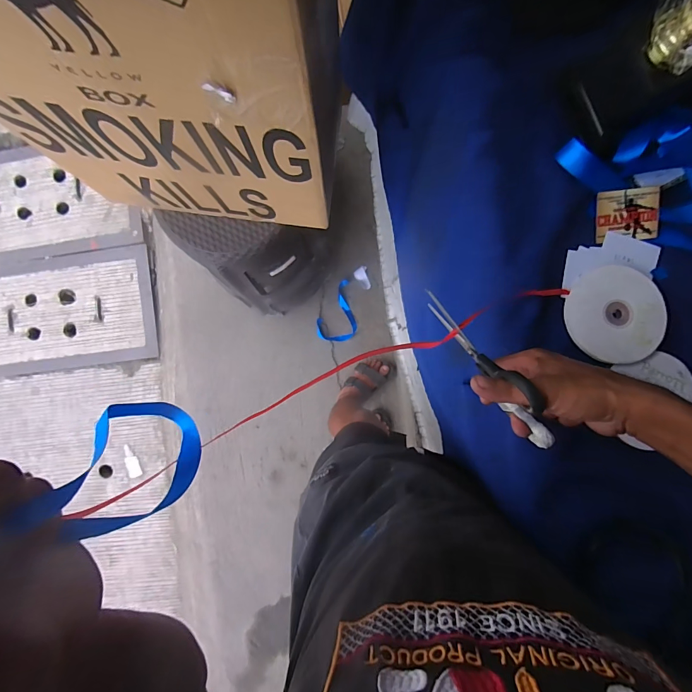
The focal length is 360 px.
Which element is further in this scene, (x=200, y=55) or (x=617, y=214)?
(x=617, y=214)

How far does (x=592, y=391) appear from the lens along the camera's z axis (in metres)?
0.28

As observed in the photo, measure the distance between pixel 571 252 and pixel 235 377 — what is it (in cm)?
115.2

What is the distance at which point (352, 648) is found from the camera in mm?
243

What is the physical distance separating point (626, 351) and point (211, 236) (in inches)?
27.83

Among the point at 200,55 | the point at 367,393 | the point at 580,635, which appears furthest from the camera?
the point at 367,393

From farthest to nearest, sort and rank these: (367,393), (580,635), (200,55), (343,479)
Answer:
(367,393) > (343,479) > (200,55) > (580,635)

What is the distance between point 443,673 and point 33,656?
20.1 centimetres

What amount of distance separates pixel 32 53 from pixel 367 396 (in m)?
1.05

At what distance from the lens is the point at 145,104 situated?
406 millimetres

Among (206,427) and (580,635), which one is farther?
(206,427)

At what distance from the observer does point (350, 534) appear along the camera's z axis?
0.42m

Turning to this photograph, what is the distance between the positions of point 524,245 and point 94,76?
19.34 inches

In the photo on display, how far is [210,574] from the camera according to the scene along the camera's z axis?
49.38 inches

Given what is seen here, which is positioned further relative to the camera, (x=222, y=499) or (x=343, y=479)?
(x=222, y=499)

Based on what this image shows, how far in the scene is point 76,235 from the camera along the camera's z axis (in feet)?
4.64

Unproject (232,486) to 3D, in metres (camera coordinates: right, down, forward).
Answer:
(-0.412, 0.510, 1.305)

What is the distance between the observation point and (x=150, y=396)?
145.7cm

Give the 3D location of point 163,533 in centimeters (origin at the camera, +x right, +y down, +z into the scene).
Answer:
(-72.6, 74.6, 143.2)

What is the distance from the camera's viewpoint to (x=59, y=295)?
1.43 m

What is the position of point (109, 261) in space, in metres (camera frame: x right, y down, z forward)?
(-0.940, -0.337, 1.428)

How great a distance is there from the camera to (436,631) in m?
0.24

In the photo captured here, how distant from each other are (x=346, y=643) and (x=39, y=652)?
19.2 cm
